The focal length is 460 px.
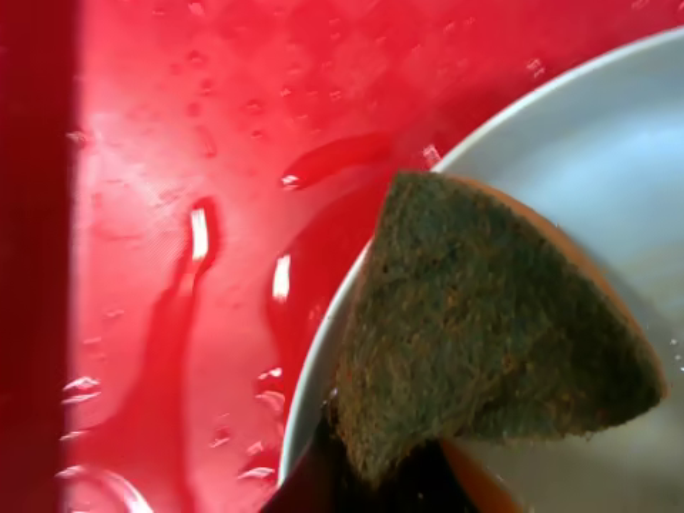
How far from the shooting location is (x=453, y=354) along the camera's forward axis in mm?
76

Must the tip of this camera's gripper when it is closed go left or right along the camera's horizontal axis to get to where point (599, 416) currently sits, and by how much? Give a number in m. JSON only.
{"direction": "right", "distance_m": 0.042}

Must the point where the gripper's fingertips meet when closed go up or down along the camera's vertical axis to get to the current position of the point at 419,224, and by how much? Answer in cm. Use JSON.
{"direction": "up", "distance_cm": 4.0}

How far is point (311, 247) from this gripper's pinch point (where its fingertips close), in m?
0.040

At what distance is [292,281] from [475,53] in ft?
0.210

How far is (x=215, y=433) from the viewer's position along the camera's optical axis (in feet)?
0.362

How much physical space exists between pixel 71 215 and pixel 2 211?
1.3 cm

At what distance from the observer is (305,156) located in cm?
10.5

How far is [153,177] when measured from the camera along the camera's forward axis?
11.1 centimetres

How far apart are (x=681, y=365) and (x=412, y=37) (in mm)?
89

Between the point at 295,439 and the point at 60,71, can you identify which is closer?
the point at 295,439

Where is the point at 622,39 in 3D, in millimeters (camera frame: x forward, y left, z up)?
(92, -59, 46)

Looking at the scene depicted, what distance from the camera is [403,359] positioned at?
7.5 cm

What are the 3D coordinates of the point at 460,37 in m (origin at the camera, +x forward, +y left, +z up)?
(0.098, -0.026, 0.047)

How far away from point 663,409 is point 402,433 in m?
0.059

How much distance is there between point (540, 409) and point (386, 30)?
8.4 centimetres

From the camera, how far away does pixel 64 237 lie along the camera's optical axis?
0.114m

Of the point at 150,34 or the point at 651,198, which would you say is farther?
the point at 150,34

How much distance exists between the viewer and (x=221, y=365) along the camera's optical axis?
0.110 metres

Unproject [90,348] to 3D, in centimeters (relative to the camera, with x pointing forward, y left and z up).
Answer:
(11.5, 6.0, -2.2)

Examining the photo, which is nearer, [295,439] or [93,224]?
[295,439]

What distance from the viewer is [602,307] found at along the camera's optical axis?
0.264 ft

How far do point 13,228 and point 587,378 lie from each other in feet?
0.409

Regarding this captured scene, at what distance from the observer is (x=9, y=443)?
0.108m

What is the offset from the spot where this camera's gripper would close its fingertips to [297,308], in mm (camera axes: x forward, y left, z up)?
(11, 16, 22)
